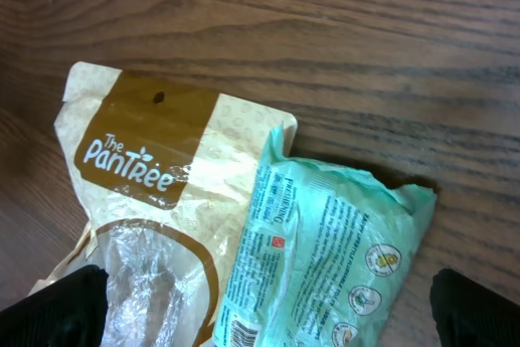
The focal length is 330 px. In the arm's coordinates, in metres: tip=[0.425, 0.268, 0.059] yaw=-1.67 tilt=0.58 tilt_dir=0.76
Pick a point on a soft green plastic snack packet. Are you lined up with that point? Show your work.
Soft green plastic snack packet: at (336, 227)
Going straight down, the gripper lands at: (322, 245)
Error right in the image ≈ 0.007 m
Error up in the image ≈ 0.009 m
Image right, in the arm's axes = (cos(yaw), sin(yaw)) = (cos(-1.67), sin(-1.67)) = (-0.099, -0.995)
Image up, in the arm's axes = (-sin(yaw), cos(yaw)) = (0.995, -0.099)
Move = error right · image right + error up · image up = 0.007 · (-0.099, -0.995) + 0.009 · (0.995, -0.099) = (0.008, -0.008) m
Goal = tip + move = (0.425, 0.268) + (0.008, -0.008) = (0.433, 0.260) m
Distance to move = √(0.008² + (-0.008)²) = 0.011 m
Lined up (within 0.02 m)? 0.011 < 0.02, so yes
